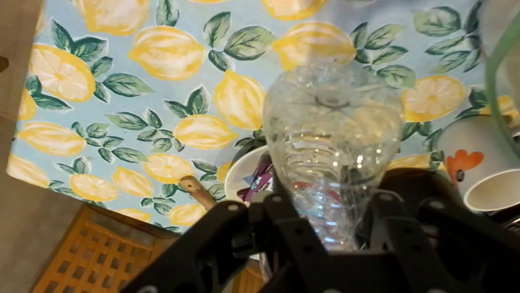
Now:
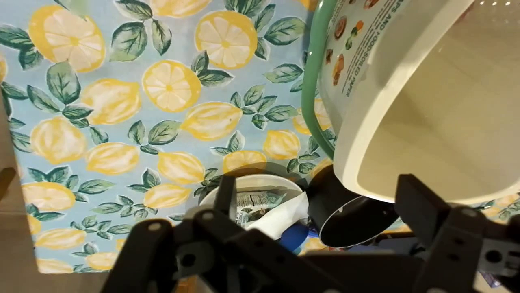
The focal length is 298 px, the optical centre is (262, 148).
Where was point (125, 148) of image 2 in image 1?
[190, 46]
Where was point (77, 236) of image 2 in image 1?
[73, 144]
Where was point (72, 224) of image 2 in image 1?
[74, 126]
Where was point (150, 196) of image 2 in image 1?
[186, 126]
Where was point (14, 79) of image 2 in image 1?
out of view
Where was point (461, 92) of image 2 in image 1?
out of view
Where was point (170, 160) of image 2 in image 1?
[235, 86]
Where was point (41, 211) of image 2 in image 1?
[44, 91]
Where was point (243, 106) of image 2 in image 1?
[360, 48]
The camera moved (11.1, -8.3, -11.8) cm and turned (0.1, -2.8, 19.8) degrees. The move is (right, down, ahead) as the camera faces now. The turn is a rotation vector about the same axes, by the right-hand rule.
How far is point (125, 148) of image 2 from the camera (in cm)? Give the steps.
Same point in image 1: (190, 46)
Lens distortion: small
Corrected for the turn = (190, 46) rotated by (-0.1, 2.8, -19.8) degrees = (175, 75)
Shift in y = 75 - 148 = -73 px
Pixels from centre = 75 - 148 = -73 px
Depth = (focal length * move down - pixels from centre * move ahead) / shift = (298 * (-8.3) - (-73) * (-11.8)) / (-73) = (-2473.4 - 861.4) / (-73) = -3334.8 / (-73) = 45.7 cm
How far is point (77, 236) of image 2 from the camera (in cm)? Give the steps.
Same point in image 1: (73, 144)
Lens distortion: small
Corrected for the turn = (73, 144) rotated by (-0.1, 2.8, -19.8) degrees = (102, 205)
Shift in y = 205 - 236 = -31 px
Pixels from centre = 205 - 148 = 57 px
Depth = (focal length * move down - pixels from centre * move ahead) / shift = (298 * (-8.3) - 57 * (-11.8)) / (-31) = (-2473.4 - (-672.6)) / (-31) = -1800.8 / (-31) = 58.1 cm
